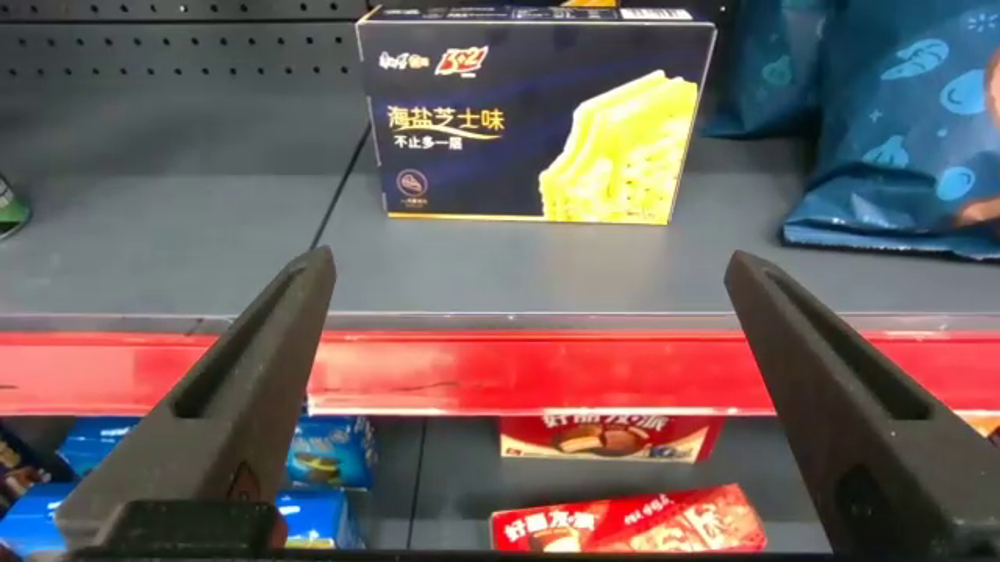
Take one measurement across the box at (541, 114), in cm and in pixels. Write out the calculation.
Actual size ≈ 18.0 cm
Opposite edges: (371, 113), (693, 116)
Size in the image = √((693 - 371)² + (116 - 113)²) = 322 px
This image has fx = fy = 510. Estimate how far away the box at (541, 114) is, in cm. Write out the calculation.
Distance = focal length × actual size / size in the image = 510 × 18.0 / 322 = 28.5 cm
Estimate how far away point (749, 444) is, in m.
0.658
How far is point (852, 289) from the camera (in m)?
0.263
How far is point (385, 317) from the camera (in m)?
0.246
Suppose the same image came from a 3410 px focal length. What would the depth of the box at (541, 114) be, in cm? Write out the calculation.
Distance = focal length × actual size / size in the image = 3410 × 18.0 / 322 = 190.6 cm
